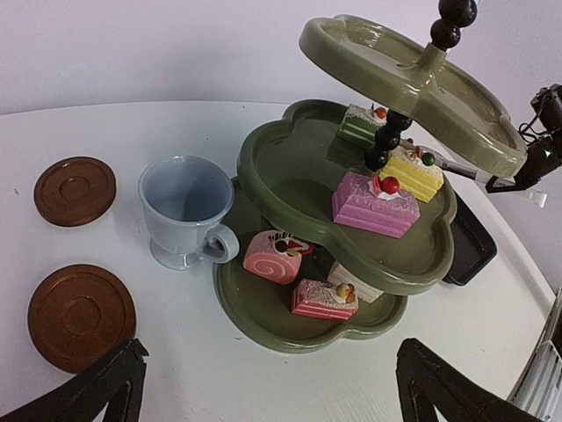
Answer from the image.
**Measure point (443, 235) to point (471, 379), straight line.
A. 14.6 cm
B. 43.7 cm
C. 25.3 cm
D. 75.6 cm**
C

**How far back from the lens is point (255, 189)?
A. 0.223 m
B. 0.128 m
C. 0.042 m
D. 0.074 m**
A

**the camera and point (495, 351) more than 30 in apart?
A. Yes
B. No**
B

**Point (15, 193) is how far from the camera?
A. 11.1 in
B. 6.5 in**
A

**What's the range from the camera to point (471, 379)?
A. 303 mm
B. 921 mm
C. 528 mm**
A

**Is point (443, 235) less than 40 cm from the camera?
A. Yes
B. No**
A

